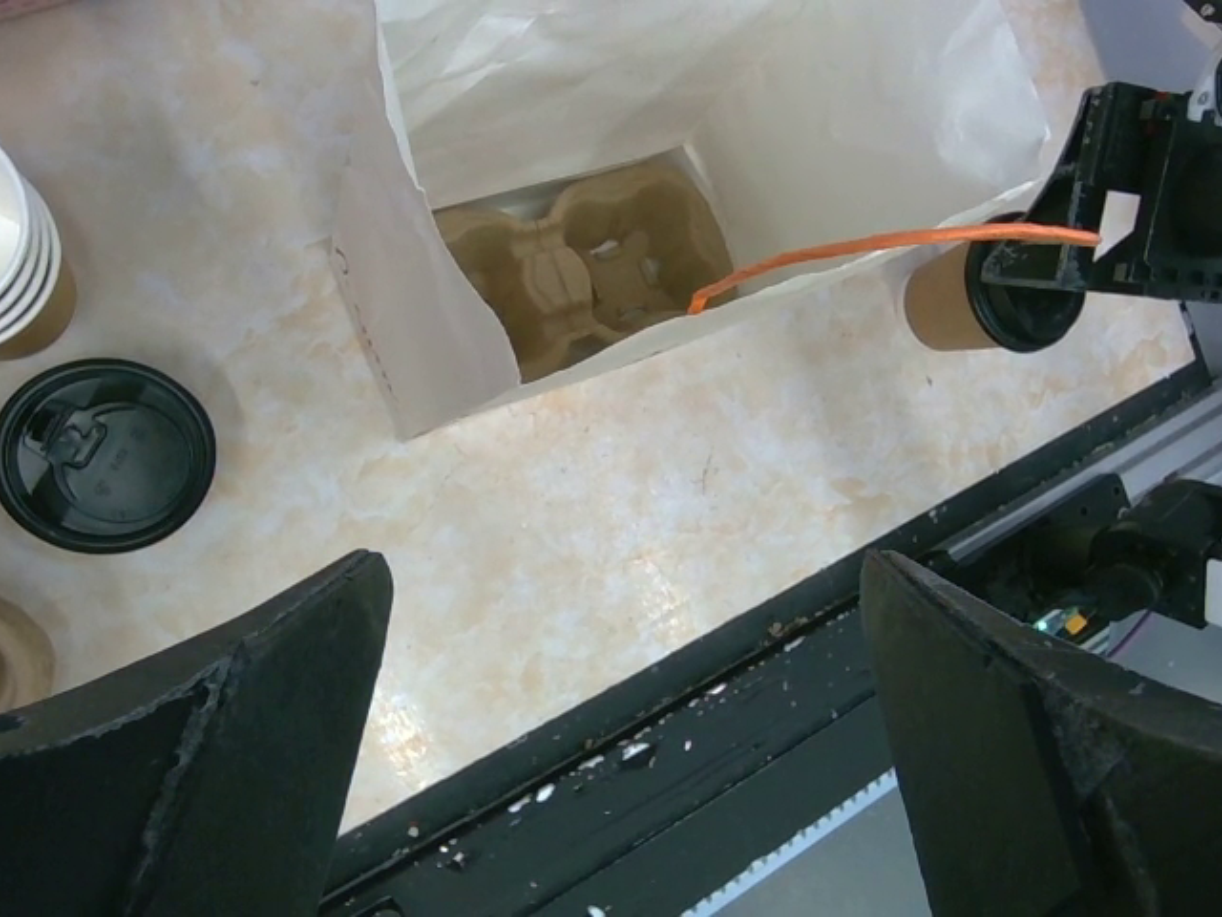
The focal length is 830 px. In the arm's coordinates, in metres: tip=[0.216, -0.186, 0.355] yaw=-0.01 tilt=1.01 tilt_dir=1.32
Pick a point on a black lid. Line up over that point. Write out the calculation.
Black lid: at (100, 434)
Going straight down, the gripper lands at: (407, 544)
Error right in the image ≈ -0.150 m
Error up in the image ≈ 0.053 m
Image right, in the arm's axes = (cos(yaw), sin(yaw)) = (cos(-0.01), sin(-0.01)) = (1.000, -0.010)
Image up, in the arm's axes = (-sin(yaw), cos(yaw)) = (0.010, 1.000)
Move = error right × image right + error up × image up = -0.150 × (1.000, -0.010) + 0.053 × (0.010, 1.000) = (-0.149, 0.054) m
New position = tip + move = (0.216, -0.186) + (-0.149, 0.054) = (0.067, -0.132) m
Length of the move = √((-0.149)² + 0.054²) = 0.158 m
Already lined up (within 0.02 m)? 0.158 ≥ 0.02, so no
